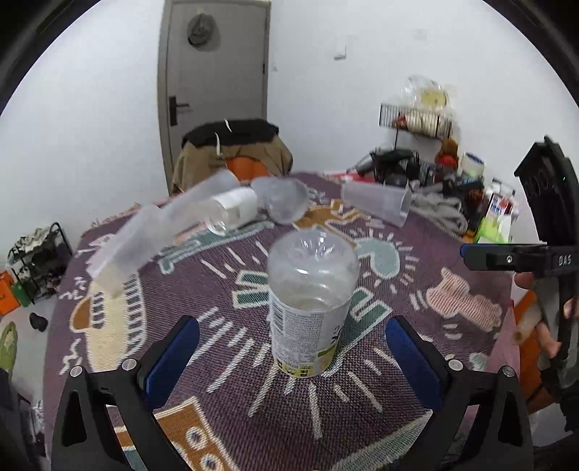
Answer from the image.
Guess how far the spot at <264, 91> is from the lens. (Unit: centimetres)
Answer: That's 147.1 centimetres.
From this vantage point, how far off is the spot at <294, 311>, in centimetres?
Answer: 13.4 centimetres.
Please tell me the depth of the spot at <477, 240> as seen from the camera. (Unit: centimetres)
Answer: Around 34.7 centimetres.
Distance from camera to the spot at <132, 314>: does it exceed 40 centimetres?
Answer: nope
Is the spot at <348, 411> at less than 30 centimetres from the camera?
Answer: yep
